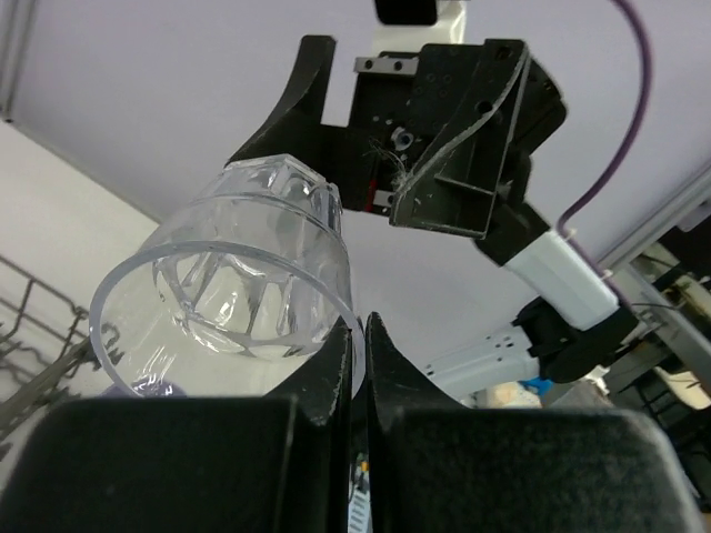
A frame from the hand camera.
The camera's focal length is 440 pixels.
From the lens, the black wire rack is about 500 millimetres away.
